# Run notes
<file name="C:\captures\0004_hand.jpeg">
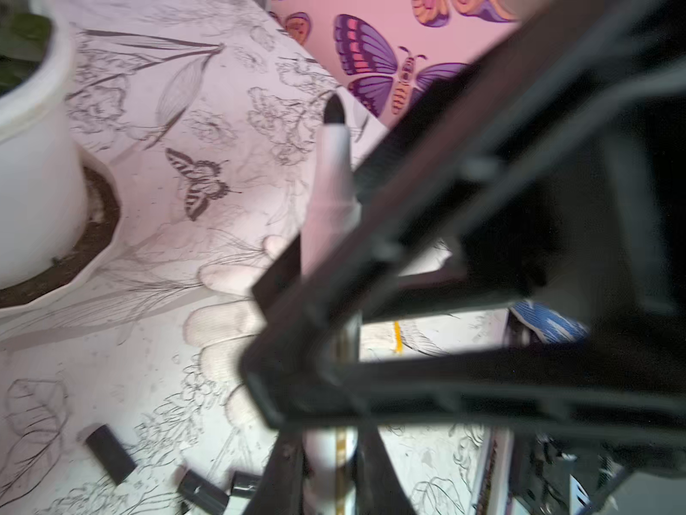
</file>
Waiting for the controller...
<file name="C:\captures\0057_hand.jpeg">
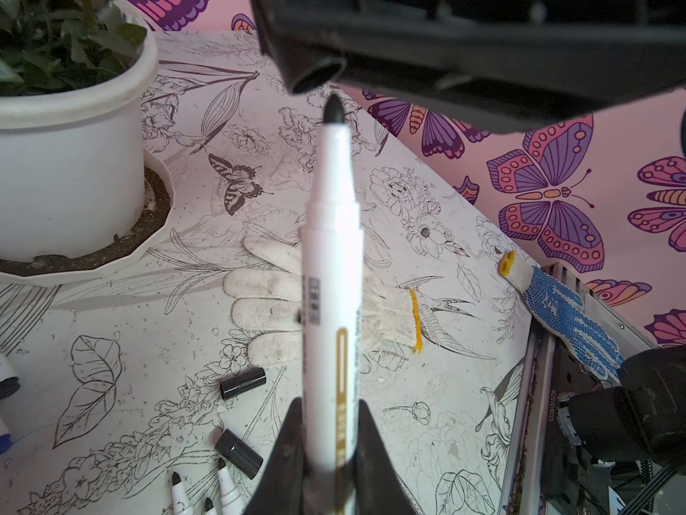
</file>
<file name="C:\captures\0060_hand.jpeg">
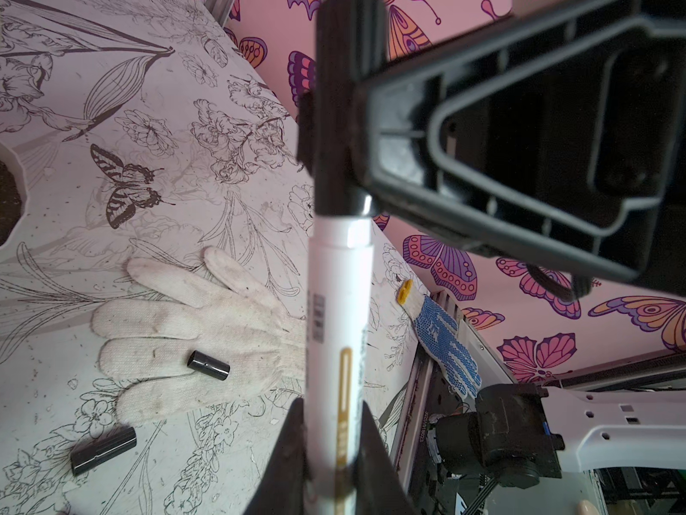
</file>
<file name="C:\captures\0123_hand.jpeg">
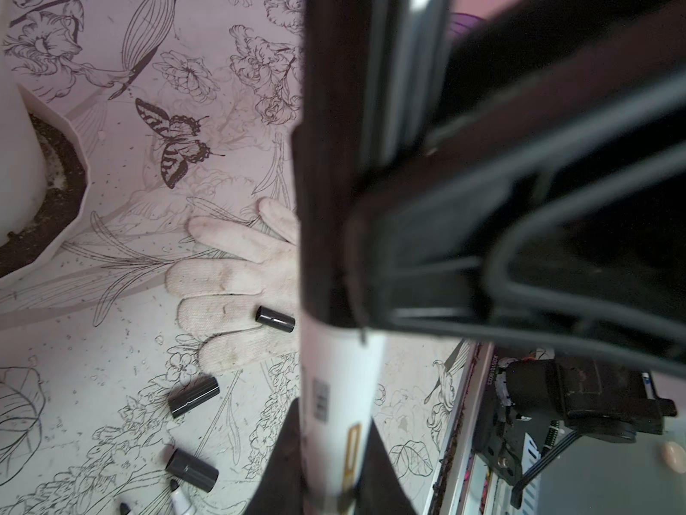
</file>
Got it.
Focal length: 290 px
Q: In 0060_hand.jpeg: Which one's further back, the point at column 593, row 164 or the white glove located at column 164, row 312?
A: white glove located at column 164, row 312
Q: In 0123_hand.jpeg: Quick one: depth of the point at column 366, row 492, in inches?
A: 2.4
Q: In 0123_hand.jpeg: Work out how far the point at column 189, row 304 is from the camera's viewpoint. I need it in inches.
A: 9.1
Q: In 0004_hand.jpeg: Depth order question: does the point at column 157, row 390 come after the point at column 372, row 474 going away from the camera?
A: yes
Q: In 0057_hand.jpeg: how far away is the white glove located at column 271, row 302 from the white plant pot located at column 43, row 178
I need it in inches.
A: 7.0
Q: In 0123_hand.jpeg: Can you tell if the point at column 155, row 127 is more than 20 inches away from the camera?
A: no
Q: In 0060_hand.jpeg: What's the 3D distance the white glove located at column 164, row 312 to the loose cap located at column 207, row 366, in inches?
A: 2.3
